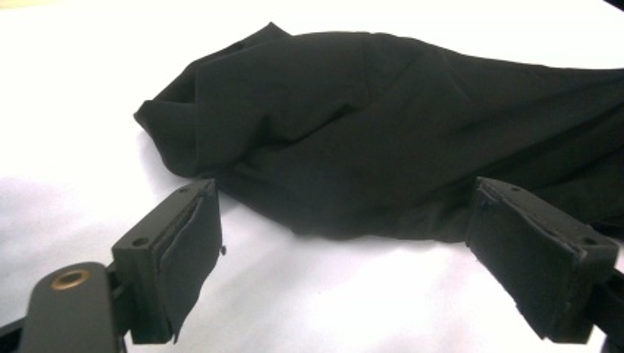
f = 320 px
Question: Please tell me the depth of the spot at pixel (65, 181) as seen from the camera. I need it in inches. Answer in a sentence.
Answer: Along the camera's viewing axis, the spot at pixel (65, 181) is 6.0 inches out.

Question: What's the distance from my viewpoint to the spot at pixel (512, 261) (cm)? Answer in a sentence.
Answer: The estimated depth of the spot at pixel (512, 261) from the camera is 7.8 centimeters.

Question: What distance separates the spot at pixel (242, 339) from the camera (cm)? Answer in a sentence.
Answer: Seen from the camera, the spot at pixel (242, 339) lies at a depth of 12.8 centimeters.

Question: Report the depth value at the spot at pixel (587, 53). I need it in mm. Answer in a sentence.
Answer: The camera sees the spot at pixel (587, 53) at a depth of 316 millimeters.

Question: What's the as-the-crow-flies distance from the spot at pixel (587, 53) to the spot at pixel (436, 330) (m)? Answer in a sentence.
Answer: The segment joining the spot at pixel (587, 53) and the spot at pixel (436, 330) has a length of 0.338 meters.

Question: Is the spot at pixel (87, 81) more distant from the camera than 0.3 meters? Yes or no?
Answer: no

